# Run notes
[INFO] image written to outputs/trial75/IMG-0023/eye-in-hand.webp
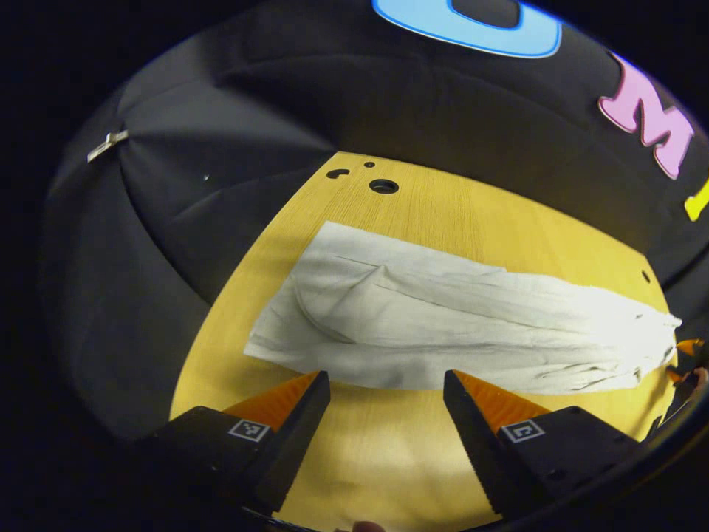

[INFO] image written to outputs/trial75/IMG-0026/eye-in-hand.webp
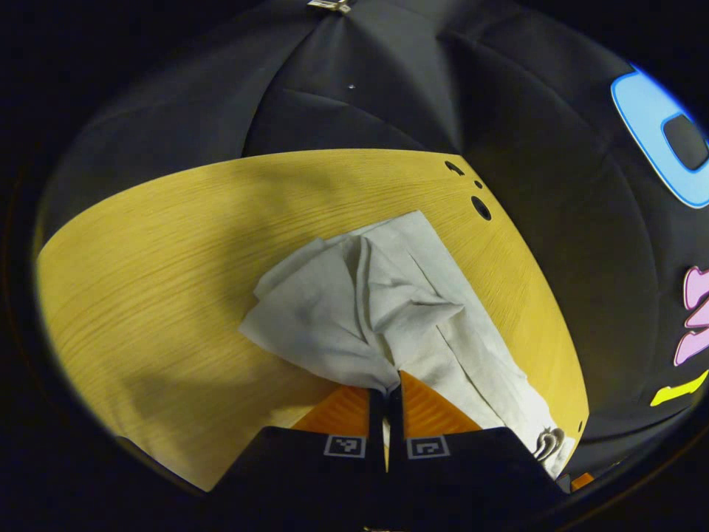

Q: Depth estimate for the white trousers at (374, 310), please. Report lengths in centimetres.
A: 14.7 centimetres.
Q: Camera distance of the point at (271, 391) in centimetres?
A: Approximately 10.8 centimetres.
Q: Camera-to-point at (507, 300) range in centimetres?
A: Close to 25.1 centimetres.
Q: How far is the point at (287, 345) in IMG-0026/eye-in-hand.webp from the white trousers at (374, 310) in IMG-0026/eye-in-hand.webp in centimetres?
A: Just about 6.0 centimetres.
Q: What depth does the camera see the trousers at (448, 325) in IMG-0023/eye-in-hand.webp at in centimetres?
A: It's 22.1 centimetres away.
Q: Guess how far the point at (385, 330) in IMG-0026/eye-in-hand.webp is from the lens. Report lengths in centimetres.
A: Its depth is about 14.1 centimetres.
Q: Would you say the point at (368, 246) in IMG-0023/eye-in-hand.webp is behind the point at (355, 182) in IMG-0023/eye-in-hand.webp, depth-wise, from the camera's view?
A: No
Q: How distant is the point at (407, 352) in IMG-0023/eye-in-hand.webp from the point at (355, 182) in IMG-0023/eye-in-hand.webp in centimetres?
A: About 35.8 centimetres, straight-line.
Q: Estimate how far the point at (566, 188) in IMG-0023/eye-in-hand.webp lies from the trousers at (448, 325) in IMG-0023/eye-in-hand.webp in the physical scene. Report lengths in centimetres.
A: Roughly 47.7 centimetres.
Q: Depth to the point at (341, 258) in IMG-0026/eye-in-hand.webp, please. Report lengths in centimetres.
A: That's 15.5 centimetres.
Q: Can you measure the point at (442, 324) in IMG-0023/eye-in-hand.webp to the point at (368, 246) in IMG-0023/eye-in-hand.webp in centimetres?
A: Roughly 14.4 centimetres in a straight line.
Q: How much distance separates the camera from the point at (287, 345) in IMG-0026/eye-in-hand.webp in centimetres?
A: The depth is 11.9 centimetres.
